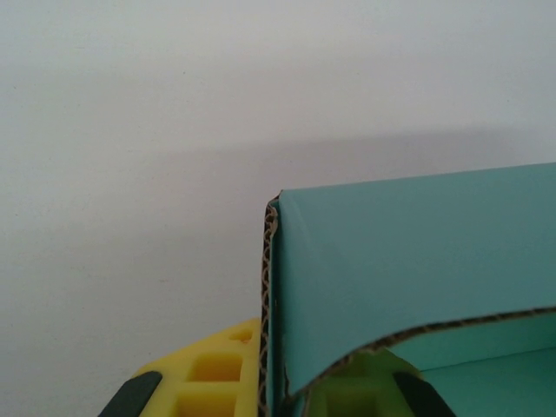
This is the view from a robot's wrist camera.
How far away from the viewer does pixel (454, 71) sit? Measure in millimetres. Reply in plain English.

The depth of pixel (454, 71) is 222 mm.

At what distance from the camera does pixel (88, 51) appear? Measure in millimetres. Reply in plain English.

In camera coordinates, pixel (88, 51) has a depth of 191 mm.

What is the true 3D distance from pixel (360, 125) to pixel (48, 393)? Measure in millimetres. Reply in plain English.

The distance from pixel (360, 125) to pixel (48, 393) is 188 mm.

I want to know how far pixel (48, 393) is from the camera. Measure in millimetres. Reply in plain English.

The range from the camera to pixel (48, 393) is 123 mm.

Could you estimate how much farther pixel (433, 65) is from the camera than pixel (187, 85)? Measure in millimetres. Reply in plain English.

Along the viewing axis, pixel (433, 65) lies beyond pixel (187, 85) by 33 mm.

